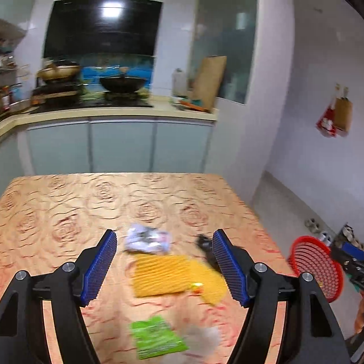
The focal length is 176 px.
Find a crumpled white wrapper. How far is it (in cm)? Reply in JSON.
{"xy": [148, 239], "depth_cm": 26.2}
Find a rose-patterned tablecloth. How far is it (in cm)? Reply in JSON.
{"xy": [49, 216], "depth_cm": 30.6}
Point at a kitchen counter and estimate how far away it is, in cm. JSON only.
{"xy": [118, 112], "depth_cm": 83.0}
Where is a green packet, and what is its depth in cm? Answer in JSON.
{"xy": [155, 337], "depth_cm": 14.6}
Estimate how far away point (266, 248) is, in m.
0.306
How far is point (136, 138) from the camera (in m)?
0.945
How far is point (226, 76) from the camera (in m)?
0.857
